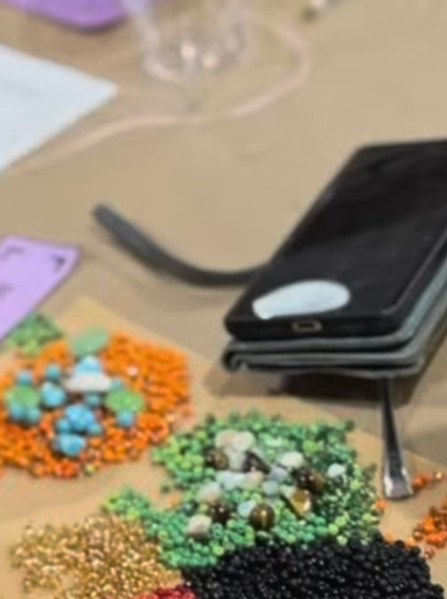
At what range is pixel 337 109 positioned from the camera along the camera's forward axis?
1320 mm

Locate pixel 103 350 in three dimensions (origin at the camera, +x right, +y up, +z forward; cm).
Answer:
(-8, -3, 111)

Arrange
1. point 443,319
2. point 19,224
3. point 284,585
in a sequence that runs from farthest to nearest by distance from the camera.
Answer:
point 19,224 → point 443,319 → point 284,585

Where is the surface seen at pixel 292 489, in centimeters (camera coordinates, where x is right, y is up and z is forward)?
(4, -11, 96)

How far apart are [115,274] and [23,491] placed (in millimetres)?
229

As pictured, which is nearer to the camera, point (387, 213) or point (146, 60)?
point (387, 213)

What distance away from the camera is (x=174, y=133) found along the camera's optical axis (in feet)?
4.41

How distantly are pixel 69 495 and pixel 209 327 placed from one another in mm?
175

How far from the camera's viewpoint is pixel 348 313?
1019 mm

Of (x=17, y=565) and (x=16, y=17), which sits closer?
(x=17, y=565)

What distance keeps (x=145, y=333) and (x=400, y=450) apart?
0.74 feet

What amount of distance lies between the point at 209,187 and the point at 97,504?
350mm

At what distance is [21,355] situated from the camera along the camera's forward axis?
1.13 m

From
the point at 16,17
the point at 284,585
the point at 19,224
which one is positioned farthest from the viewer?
the point at 16,17

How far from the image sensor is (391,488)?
0.95 m

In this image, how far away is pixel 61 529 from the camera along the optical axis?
98cm

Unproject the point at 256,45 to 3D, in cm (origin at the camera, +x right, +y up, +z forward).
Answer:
(3, 22, 143)

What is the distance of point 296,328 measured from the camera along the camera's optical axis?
1.03 metres

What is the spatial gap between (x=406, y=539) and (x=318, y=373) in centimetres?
16

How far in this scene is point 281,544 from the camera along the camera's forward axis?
0.92m

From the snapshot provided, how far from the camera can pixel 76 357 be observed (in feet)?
3.63

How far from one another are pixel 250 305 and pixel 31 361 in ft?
0.54

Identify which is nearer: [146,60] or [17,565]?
[17,565]
